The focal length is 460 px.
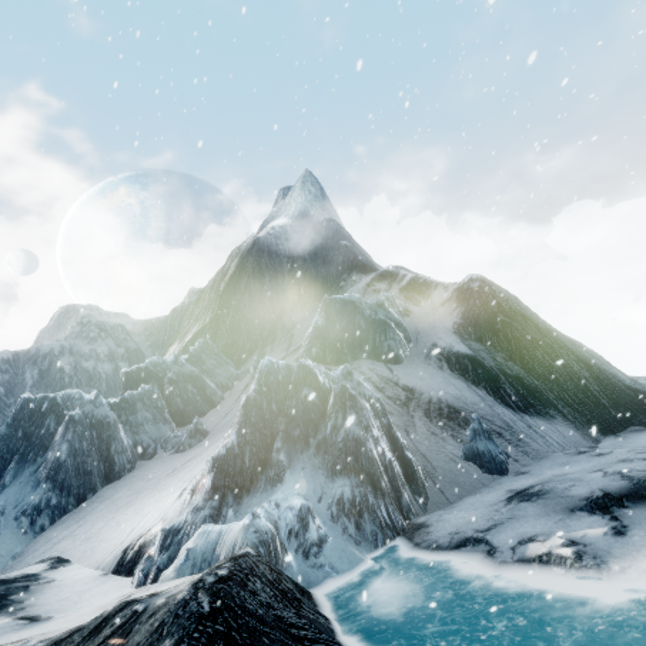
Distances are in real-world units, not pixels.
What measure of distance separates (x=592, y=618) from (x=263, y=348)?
3094 cm

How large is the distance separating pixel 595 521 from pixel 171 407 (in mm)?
25408

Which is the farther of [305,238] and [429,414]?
[305,238]

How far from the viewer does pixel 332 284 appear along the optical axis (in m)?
39.0

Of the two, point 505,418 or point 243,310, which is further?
point 243,310

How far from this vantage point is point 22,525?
1907cm

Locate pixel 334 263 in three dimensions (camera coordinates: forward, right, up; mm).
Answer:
(41115, 1151, 5442)

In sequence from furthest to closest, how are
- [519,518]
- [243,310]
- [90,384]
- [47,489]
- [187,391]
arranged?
[90,384] → [243,310] → [187,391] → [47,489] → [519,518]

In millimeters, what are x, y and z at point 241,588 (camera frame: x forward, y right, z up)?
(6872, -1138, -3810)

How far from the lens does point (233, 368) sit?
1375 inches

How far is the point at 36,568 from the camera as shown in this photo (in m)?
15.5

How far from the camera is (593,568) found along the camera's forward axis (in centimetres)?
717

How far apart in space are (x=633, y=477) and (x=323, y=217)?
43262 mm

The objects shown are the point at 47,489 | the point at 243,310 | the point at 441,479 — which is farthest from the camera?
the point at 243,310

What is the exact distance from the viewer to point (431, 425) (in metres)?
18.0

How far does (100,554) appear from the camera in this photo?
51.5 ft

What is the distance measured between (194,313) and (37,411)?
19493mm

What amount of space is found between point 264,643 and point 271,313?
33826mm

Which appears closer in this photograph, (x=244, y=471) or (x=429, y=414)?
(x=244, y=471)

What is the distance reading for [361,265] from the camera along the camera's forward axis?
1524 inches

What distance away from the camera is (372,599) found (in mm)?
8972

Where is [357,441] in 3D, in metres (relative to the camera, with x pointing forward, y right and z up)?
(14.14, 1.10, -3.62)

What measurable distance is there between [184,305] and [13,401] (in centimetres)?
2583
